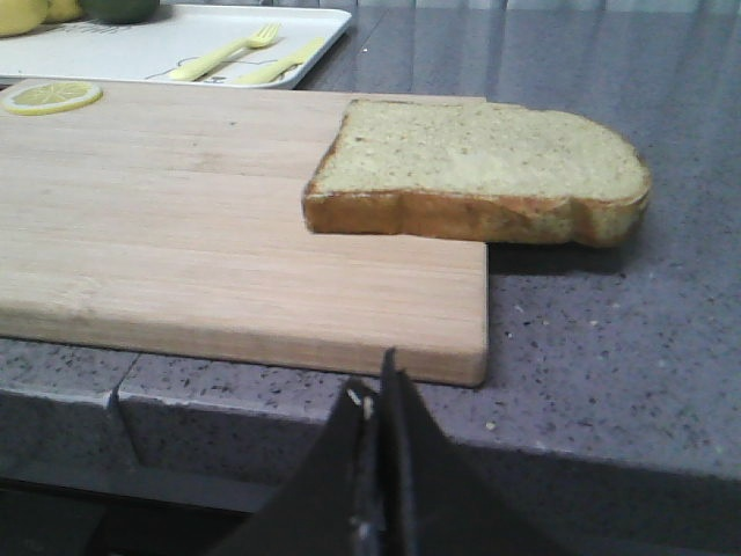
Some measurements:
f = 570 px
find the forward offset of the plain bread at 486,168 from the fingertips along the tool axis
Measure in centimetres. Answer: 14.7cm
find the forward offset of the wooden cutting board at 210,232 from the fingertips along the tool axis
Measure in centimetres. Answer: 13.0cm
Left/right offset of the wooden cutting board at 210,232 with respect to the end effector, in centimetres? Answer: Left 6.9cm
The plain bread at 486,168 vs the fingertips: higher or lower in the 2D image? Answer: Higher
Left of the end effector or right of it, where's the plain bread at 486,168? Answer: Right
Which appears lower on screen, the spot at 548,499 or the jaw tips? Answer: The spot at 548,499
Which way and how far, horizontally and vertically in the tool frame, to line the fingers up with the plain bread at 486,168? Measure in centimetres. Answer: Right 4.7cm, then up 2.3cm
